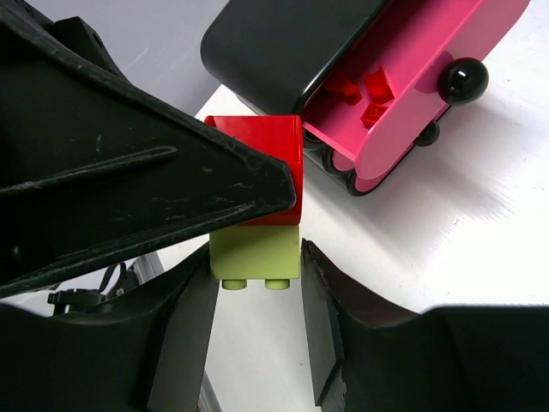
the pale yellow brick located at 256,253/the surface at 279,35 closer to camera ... pale yellow brick located at 256,253
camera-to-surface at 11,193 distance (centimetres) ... 8.1
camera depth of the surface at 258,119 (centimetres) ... 11.4
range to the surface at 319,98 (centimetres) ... 30.9
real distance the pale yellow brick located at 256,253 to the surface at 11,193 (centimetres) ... 7.2
